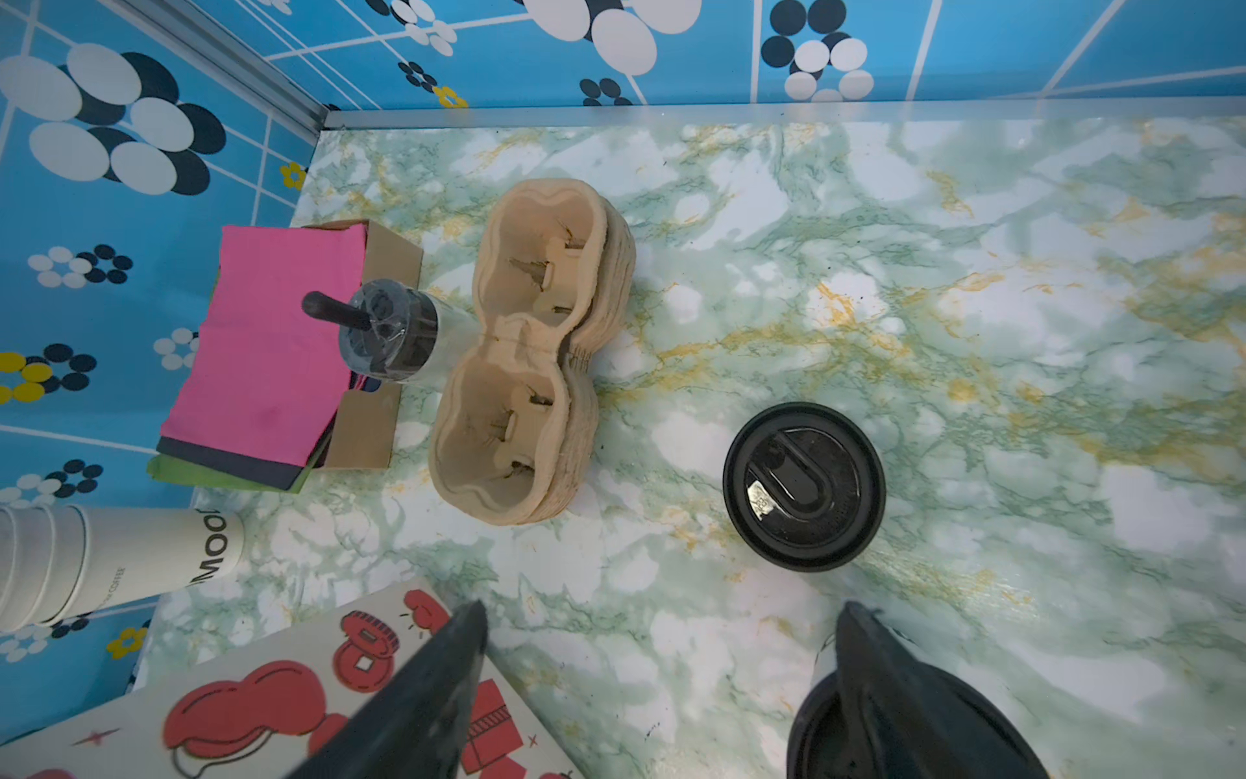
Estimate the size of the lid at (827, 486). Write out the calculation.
Physical size ≈ 8.4 cm
Opposite edges: (723, 486), (884, 486)
Size in pixels = 884 − 723 = 161 px
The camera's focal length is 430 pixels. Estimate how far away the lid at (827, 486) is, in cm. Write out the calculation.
Distance = focal length × physical size / size in pixels = 430 × 8.4 / 161 = 22.4 cm
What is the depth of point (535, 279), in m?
0.333
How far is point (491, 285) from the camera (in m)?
0.310
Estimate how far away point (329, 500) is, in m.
0.418
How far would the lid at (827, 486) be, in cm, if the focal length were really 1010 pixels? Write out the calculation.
Distance = focal length × physical size / size in pixels = 1010 × 8.4 / 161 = 52.7 cm
